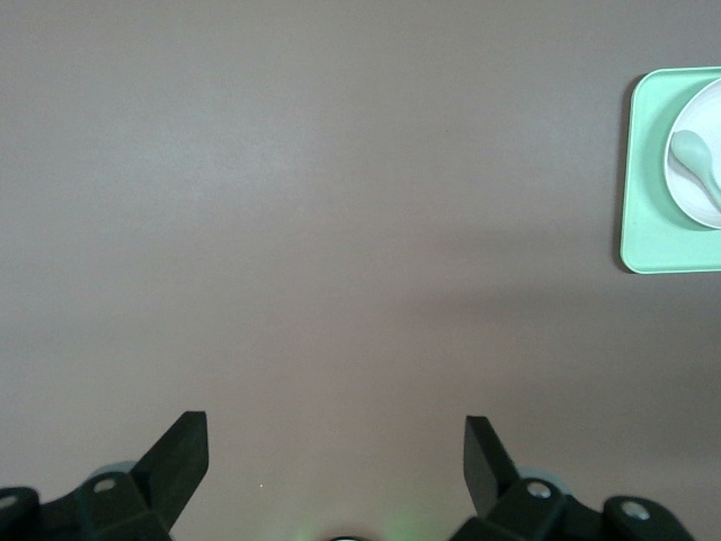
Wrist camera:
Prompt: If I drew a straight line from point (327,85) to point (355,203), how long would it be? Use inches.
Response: 6.2 inches

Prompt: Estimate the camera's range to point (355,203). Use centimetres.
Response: 59.7 centimetres

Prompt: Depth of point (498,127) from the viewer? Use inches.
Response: 22.8 inches

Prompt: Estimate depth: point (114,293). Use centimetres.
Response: 62.3 centimetres

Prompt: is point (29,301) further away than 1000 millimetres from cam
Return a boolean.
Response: False

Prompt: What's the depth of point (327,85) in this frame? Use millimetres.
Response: 570 millimetres

